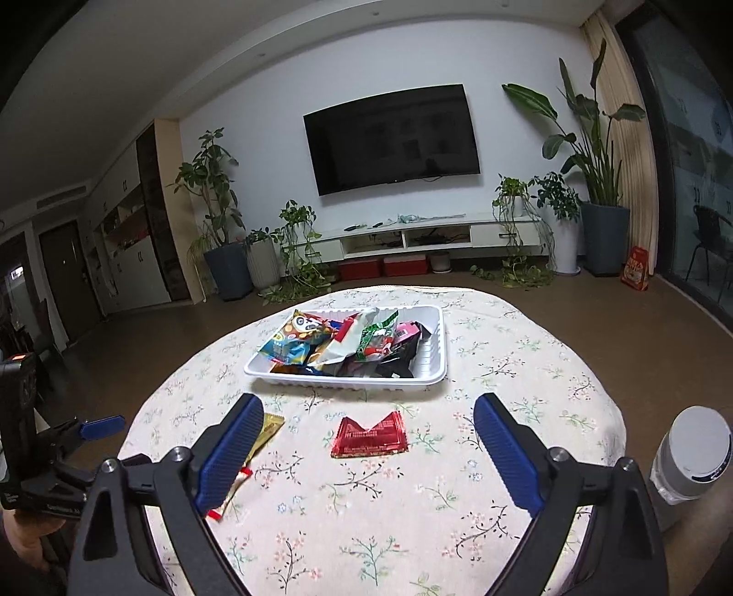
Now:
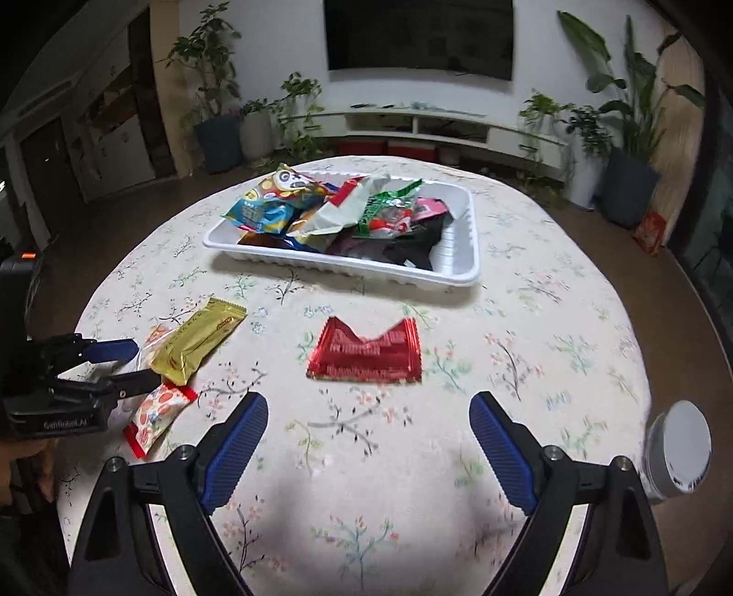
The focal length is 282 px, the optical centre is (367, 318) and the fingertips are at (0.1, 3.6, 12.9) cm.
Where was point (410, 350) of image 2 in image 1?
[398, 431]
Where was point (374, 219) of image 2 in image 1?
[367, 347]
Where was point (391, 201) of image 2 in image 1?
[378, 331]
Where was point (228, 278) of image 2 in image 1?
[267, 398]
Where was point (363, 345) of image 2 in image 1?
[365, 431]
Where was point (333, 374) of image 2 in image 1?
[348, 453]
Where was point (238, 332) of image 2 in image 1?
[280, 433]
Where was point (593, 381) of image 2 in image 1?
[546, 425]
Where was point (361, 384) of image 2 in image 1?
[368, 457]
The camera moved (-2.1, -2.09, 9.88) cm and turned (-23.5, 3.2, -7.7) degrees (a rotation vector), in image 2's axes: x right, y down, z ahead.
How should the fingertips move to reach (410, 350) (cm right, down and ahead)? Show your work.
Match in image 1: (398, 431)
Lens distortion: too large to triangulate
Depth ≈ 17.7 cm
Right of the camera = (x - centre x) · depth / focal length = (410 - 367) · 17.7 / 282 = 2.7 cm
Down from the camera = (y - centre y) · depth / focal length = (350 - 318) · 17.7 / 282 = 2.0 cm
From the fingertips = (right, down, depth) - fingertips = (2.7, 2.0, 17.7) - (0.1, 3.6, 12.9) = (2.6, -1.6, 4.8) cm
Between the fingers? no
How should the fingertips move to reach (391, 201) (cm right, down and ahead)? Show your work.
Match in image 1: (378, 331)
Lens distortion: too large to triangulate
Depth ≈ 24.7 cm
Right of the camera ≈ 2.2 cm
Down from the camera ≈ -11.0 cm
From the fingertips = (right, down, depth) - fingertips = (2.2, -11.0, 24.7) - (0.1, 3.6, 12.9) = (2.1, -14.6, 11.8) cm
Between the fingers? no
